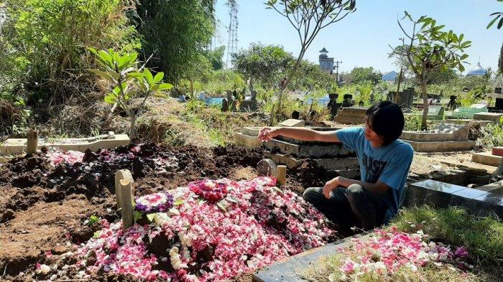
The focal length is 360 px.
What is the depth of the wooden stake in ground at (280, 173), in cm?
296.7
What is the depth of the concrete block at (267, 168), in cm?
319.9
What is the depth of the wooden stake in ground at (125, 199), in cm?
211.1
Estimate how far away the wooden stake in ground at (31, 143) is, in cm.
373.8
